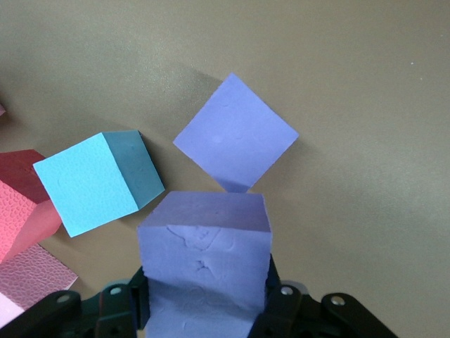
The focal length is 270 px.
Using only one horizontal arrow key, which one, right or left, walks a crosshair from the purple block at pixel (x=236, y=136) onto the blue block at pixel (x=99, y=181)?
A) right
B) left
B
Along the image's horizontal, which way should someone push the blue block at pixel (x=99, y=181) to move it toward the pink cube at pixel (x=30, y=218), left or right?
A) right
B) left
B
Sliding the pink cube at pixel (x=30, y=218) straight sideways in the image until it meets the purple block at pixel (x=236, y=136), which direction would it travel: right or left?
A) right
B) left
A
